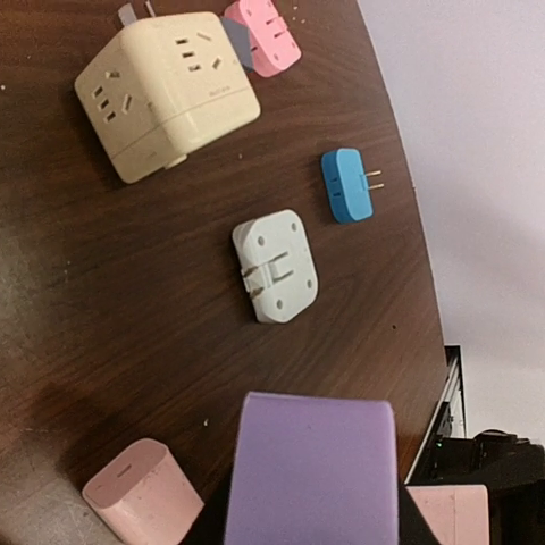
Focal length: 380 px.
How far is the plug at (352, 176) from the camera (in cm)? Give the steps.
Physical size ≈ 6.5 cm
Edge pixels: (346, 148), (362, 219)
Apparent size = √((362 - 346)² + (219 - 148)²) = 73 px
Distance = focal length × physical size / apparent size = 380 × 6.5 / 73 = 33.8 cm
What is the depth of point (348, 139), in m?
0.37
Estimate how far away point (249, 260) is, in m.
0.22
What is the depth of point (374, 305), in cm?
37.9
